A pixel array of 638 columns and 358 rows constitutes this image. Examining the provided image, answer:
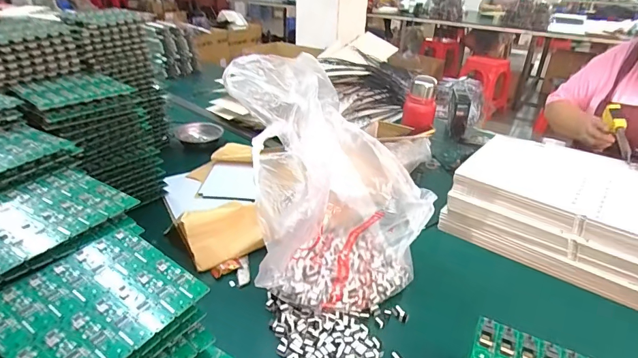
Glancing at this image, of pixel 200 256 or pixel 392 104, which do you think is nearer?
pixel 200 256

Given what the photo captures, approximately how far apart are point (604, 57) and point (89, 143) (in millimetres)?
1345

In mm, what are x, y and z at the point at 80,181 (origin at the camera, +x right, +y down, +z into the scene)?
(-306, 3, 499)

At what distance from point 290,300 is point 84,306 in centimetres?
26.7

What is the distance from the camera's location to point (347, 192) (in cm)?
56.5

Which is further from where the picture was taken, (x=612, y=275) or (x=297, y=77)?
(x=612, y=275)

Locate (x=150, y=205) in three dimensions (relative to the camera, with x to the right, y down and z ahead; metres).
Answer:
(-0.338, 0.053, 0.779)

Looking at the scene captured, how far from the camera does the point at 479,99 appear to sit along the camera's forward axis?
7.455 ft

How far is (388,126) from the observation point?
1.107m

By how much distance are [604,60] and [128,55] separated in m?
1.287

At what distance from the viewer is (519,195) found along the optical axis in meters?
0.651

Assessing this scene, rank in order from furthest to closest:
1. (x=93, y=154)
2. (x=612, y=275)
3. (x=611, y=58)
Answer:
(x=611, y=58) → (x=93, y=154) → (x=612, y=275)

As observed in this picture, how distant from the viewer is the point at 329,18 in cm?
246.4

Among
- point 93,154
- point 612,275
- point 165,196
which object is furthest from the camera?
point 165,196

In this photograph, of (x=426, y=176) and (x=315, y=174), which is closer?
(x=315, y=174)

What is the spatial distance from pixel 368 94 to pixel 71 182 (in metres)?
0.913

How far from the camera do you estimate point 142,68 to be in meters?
0.896

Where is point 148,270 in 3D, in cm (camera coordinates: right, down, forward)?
(-17.3, 9.3, 39.7)

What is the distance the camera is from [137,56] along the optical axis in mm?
878

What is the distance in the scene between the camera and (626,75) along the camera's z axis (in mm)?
1090

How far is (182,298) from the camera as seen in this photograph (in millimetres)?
378

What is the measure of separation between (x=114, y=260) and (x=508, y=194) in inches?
23.45

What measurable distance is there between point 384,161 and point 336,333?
9.77 inches
